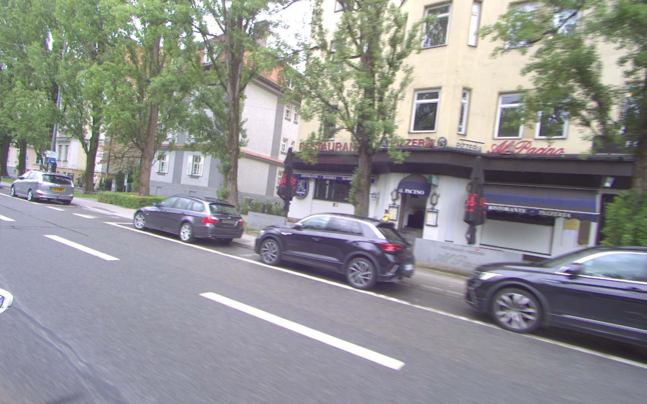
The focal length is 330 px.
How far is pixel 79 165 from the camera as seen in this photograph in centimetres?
4292

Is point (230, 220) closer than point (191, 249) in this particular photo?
No

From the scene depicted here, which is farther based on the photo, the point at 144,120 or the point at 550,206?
the point at 144,120

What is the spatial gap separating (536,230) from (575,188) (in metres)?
2.34

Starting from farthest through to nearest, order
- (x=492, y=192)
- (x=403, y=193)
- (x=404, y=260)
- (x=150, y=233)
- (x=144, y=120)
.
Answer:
1. (x=144, y=120)
2. (x=403, y=193)
3. (x=492, y=192)
4. (x=150, y=233)
5. (x=404, y=260)

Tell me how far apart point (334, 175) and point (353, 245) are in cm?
1436

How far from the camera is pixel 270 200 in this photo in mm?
33229

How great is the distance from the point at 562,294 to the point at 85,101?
104 feet

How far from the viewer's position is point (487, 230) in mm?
16588

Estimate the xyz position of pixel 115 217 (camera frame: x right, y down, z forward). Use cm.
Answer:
(-965, 27, 1533)

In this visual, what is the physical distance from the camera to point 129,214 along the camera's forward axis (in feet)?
54.1

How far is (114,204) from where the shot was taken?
2084 centimetres

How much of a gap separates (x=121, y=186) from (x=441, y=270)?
37966 mm

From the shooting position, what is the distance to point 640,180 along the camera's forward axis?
8863 mm

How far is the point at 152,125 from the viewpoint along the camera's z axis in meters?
22.1

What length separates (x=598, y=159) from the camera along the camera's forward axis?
1316cm

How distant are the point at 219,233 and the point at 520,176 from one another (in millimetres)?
13661

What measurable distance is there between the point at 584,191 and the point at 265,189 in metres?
25.0

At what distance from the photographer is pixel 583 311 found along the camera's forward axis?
5041 millimetres

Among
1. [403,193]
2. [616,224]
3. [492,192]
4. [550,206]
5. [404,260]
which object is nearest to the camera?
[404,260]

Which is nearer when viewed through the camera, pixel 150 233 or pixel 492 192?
pixel 150 233

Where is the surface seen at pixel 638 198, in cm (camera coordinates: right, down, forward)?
(832, -33, 882)

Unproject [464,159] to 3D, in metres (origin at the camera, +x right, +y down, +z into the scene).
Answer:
(6.40, -2.28, 15.29)
